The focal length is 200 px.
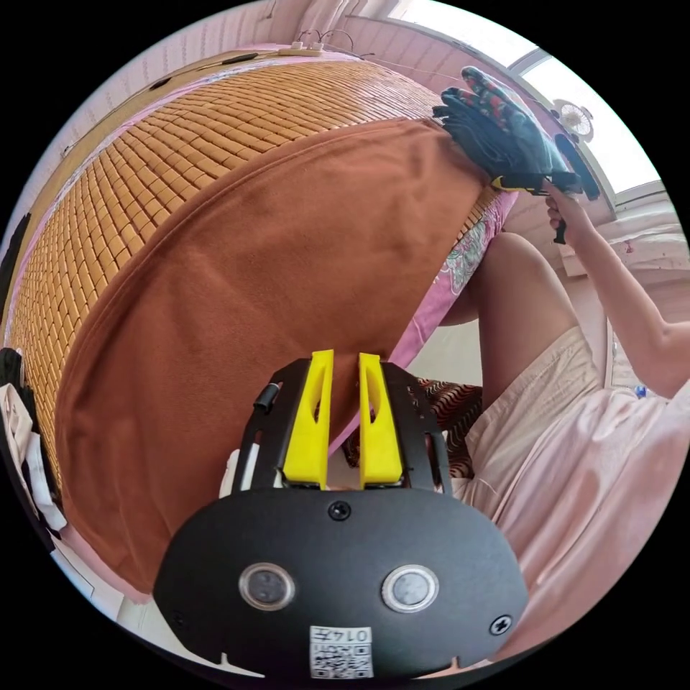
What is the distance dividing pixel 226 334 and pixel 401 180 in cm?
28.3

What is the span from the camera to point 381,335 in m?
0.184

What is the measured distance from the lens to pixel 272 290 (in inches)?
6.36

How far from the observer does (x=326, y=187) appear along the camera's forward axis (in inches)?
7.06

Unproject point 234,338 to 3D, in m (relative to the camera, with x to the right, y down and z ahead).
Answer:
(-0.092, -0.011, 0.149)

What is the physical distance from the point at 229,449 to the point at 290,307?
131 mm

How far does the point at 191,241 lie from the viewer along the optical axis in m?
0.142

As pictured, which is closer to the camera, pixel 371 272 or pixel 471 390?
pixel 371 272

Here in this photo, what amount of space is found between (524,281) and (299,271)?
33.5 centimetres

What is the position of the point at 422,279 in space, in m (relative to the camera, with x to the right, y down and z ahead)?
(0.081, -0.080, 0.204)

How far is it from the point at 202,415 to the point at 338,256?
186mm

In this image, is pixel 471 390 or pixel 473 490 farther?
pixel 471 390

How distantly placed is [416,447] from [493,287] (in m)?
0.342

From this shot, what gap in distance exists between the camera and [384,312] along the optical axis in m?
0.188

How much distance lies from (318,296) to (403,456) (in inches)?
5.73

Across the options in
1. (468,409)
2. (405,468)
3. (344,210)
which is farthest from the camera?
(468,409)

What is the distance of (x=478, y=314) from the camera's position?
345mm

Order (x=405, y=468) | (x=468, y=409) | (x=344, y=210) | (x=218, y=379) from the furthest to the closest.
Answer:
(x=468, y=409)
(x=344, y=210)
(x=218, y=379)
(x=405, y=468)

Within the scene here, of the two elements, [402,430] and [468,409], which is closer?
[402,430]

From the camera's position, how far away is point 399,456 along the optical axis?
0.067 metres

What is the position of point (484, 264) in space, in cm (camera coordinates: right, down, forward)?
(24.7, -15.8, 29.6)

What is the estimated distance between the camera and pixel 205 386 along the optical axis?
0.139 meters

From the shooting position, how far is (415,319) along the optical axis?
0.719ft
